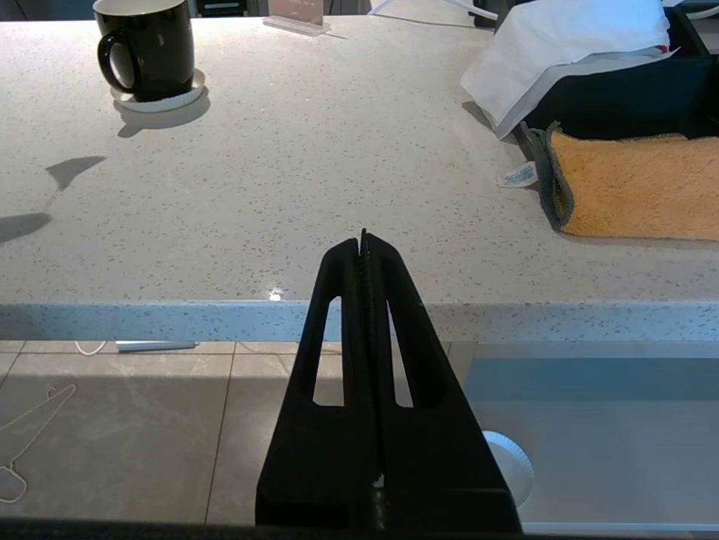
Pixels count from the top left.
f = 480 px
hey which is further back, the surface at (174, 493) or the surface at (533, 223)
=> Seen from the camera, of the surface at (174, 493) and the surface at (533, 223) the further one is the surface at (174, 493).
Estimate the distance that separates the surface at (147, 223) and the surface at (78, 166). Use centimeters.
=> The surface at (78, 166) lies at a distance from the surface at (147, 223) of about 10.9 centimeters.
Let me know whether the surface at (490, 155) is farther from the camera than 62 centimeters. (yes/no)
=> no
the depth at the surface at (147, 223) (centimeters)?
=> The surface at (147, 223) is at a depth of 33.3 centimeters.
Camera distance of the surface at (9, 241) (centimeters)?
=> From the lens, the surface at (9, 241) is about 31.3 centimeters away.
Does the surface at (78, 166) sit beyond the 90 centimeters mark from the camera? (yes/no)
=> no
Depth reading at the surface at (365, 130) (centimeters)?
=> Measured from the camera, the surface at (365, 130) is 43.0 centimeters away.
